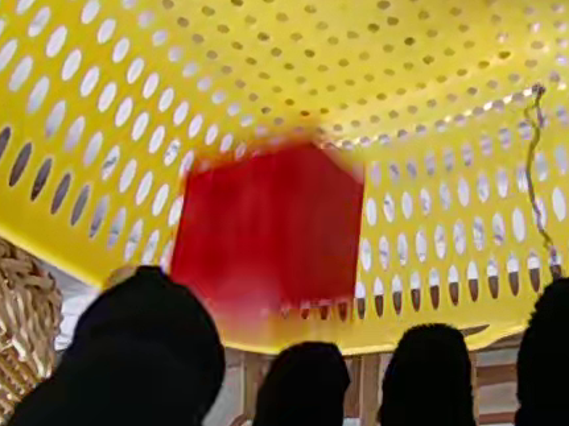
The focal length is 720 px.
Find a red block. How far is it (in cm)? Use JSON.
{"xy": [269, 227], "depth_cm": 20.9}
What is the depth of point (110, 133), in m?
0.203
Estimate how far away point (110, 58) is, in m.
0.194
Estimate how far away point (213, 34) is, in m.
0.205
